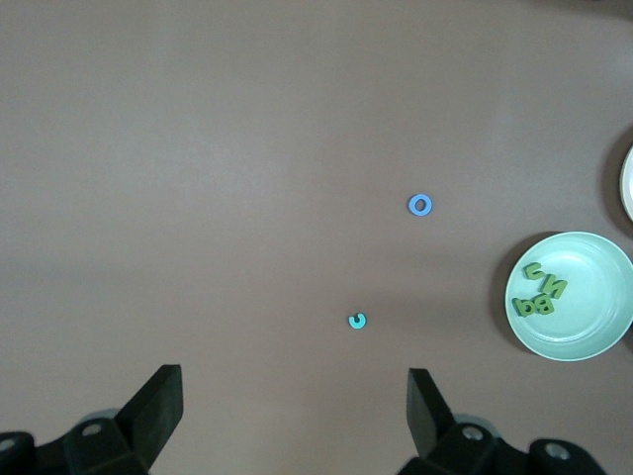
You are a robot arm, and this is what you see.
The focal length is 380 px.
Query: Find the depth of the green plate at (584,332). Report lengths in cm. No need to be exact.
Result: 59 centimetres.
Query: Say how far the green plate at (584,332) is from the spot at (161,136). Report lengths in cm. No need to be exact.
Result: 72 centimetres.
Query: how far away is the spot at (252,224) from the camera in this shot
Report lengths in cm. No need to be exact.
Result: 59 centimetres.
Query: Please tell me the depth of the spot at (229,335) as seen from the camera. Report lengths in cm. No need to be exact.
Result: 61 centimetres.
